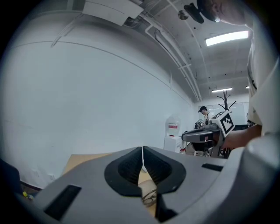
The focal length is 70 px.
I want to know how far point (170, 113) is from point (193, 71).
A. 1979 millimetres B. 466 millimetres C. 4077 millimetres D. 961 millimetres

A. 1979 millimetres

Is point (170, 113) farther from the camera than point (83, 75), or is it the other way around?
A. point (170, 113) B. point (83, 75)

A. point (170, 113)

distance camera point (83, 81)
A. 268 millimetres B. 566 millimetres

B. 566 millimetres

